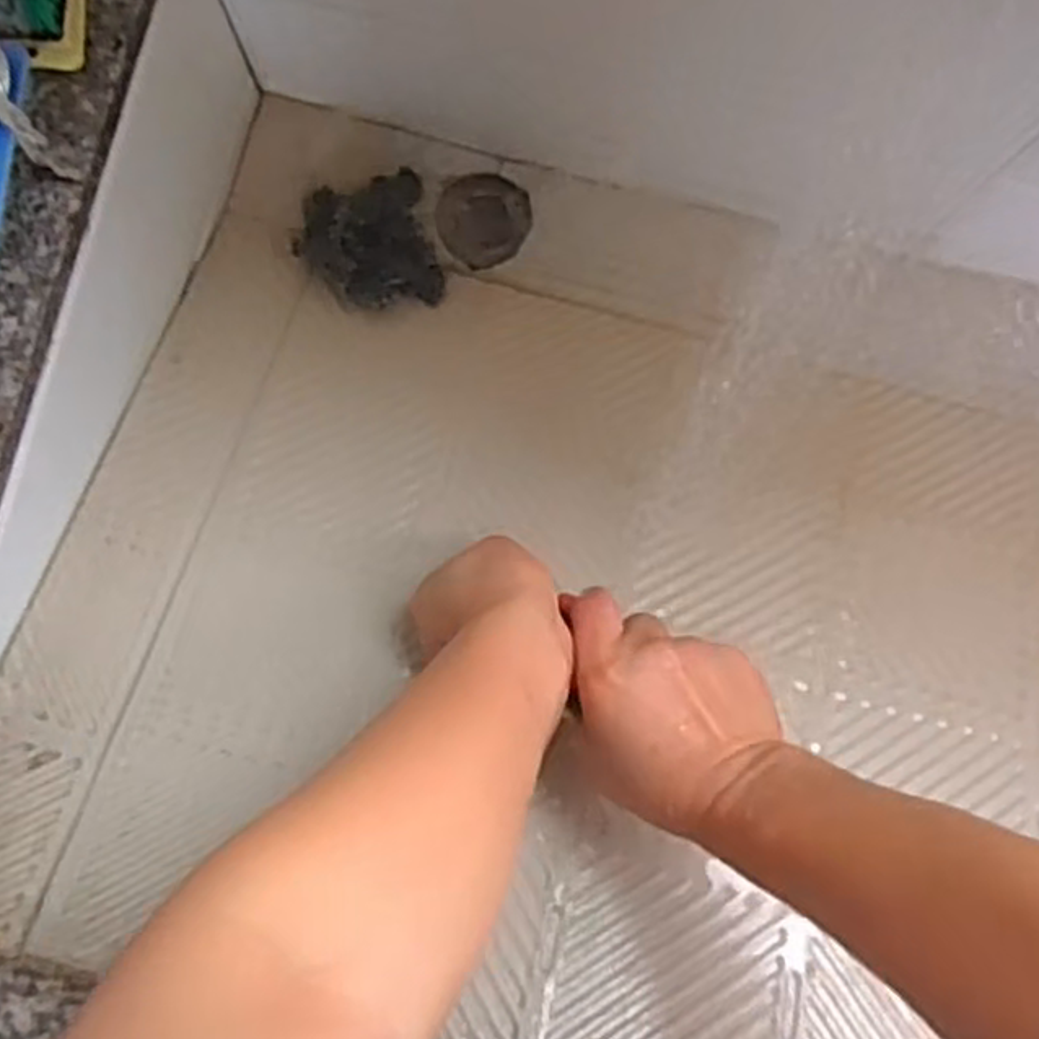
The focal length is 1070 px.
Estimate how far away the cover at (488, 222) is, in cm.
69.6
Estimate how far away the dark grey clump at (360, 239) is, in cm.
65.6
